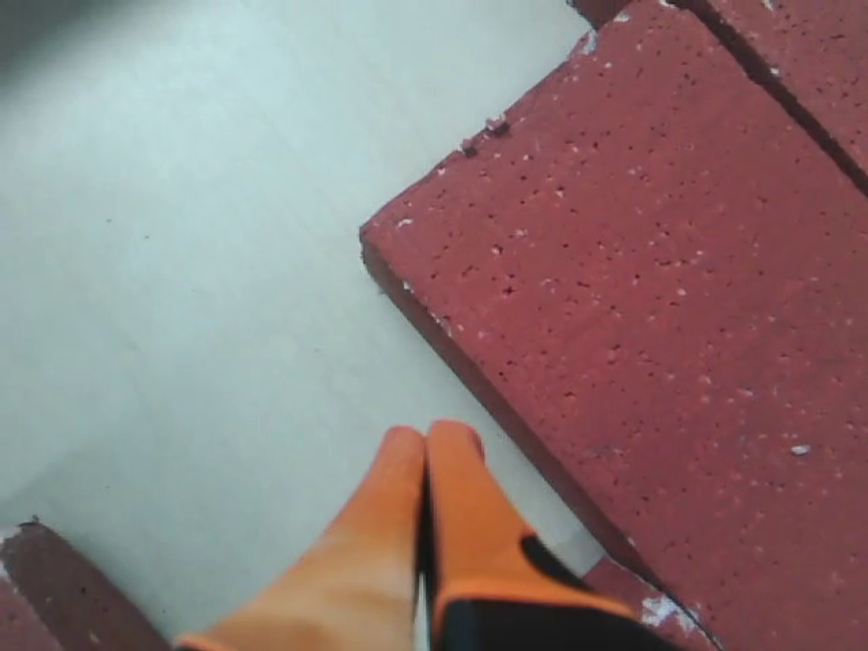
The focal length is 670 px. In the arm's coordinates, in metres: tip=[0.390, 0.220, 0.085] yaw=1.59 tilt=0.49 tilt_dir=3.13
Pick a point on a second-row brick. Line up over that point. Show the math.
Second-row brick: at (665, 271)
Going straight down, the gripper lands at: (418, 435)
Error right in the image: about 0.066 m
Error up in the image: about 0.049 m
Image right, in the arm's axes = (cos(yaw), sin(yaw)) = (cos(1.59), sin(1.59)) = (-0.019, 1.000)
Image up, in the arm's axes = (-sin(yaw), cos(yaw)) = (-1.000, -0.019)
Move = error right * image right + error up * image up = 0.066 * (-0.019, 1.000) + 0.049 * (-1.000, -0.019) = (-0.050, 0.065) m
Target = tip + move = (0.390, 0.220) + (-0.050, 0.065) = (0.340, 0.285) m
Length of the move = sqrt((-0.050)^2 + 0.065^2) = 0.082 m
Lined up before moving (within 0.02 m)? 0.082 >= 0.02, so no
